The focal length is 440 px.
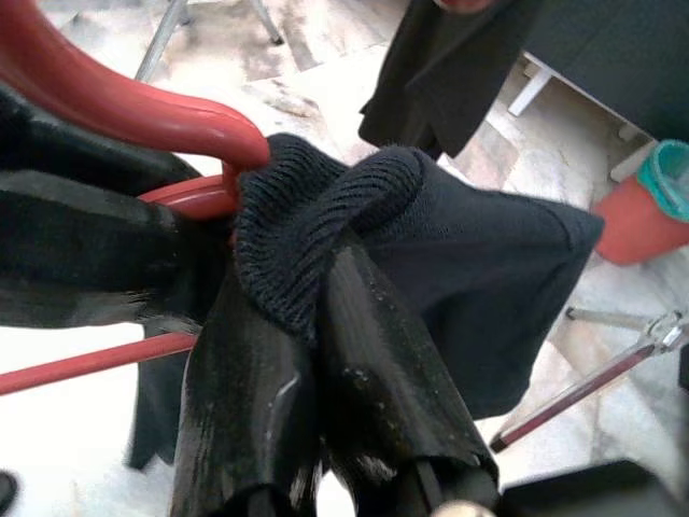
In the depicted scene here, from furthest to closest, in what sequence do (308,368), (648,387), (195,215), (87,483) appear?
(648,387) → (87,483) → (195,215) → (308,368)

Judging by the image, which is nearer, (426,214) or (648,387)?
(426,214)

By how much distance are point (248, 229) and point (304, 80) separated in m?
1.157

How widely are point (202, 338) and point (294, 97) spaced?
1.117 meters

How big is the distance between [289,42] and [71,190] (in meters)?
1.264

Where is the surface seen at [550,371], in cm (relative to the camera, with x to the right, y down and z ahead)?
(41.5, 23.5, 86.9)

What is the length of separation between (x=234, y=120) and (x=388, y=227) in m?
0.037

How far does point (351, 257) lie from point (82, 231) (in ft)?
0.146

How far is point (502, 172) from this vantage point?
1117 mm

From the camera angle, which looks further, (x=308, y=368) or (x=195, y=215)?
(x=195, y=215)

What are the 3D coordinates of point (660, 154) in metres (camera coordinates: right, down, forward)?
(0.829, -0.260, 1.132)

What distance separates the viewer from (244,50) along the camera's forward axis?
3.804ft

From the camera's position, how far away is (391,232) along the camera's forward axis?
90mm

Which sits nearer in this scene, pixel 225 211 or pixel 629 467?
pixel 629 467

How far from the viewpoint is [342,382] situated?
55 millimetres

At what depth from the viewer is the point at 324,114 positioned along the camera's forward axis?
3.545 ft

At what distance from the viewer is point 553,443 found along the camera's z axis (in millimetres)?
815

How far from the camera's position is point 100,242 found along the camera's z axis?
72 mm

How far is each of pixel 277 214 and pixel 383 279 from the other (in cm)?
2.0

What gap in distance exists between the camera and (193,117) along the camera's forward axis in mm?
62

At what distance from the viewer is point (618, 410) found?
0.854 meters

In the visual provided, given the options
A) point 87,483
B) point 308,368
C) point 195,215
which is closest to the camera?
point 308,368

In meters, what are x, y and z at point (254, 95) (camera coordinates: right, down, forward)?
(-0.223, -0.397, 1.086)
